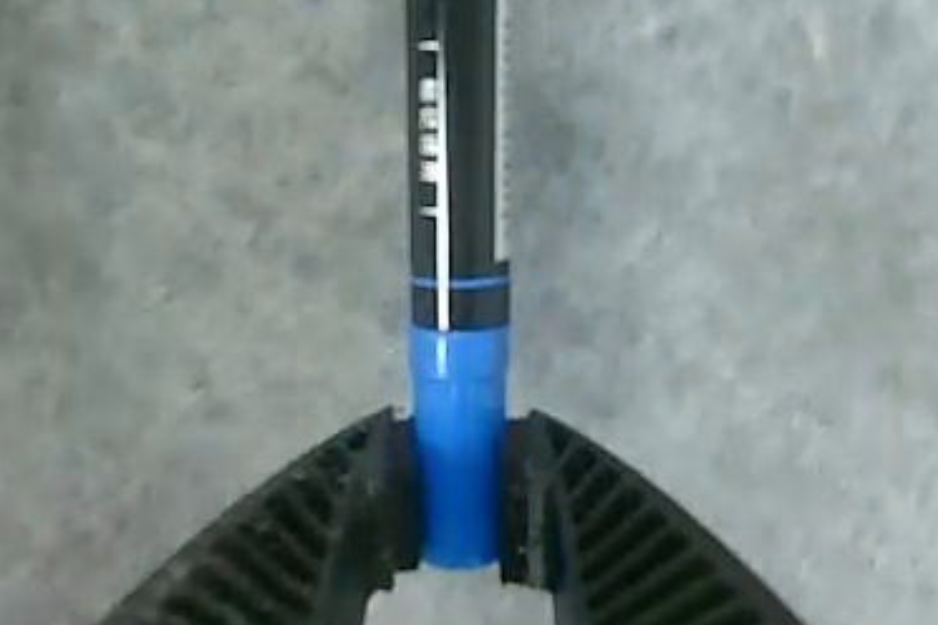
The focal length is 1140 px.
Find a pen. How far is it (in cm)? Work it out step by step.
Pixel: (455, 86)
Edges: (409, 138), (503, 138)
Size in pixels = 503 − 409 = 94 px
True size ≈ 1.0 cm
Depth = focal length × true size / size in pixels = 1140 × 1.0 / 94 = 12.1 cm
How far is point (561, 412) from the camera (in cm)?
20.7
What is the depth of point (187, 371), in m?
0.205
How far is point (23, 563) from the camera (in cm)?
22.1
